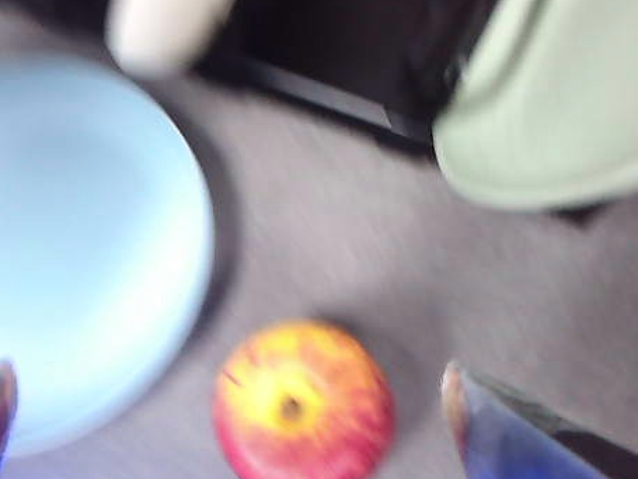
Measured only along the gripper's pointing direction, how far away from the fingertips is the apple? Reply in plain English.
The apple is 78 mm ahead.
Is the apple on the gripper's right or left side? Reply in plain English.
For the apple, it's right.
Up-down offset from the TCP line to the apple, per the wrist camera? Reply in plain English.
Looks like 61 mm down.
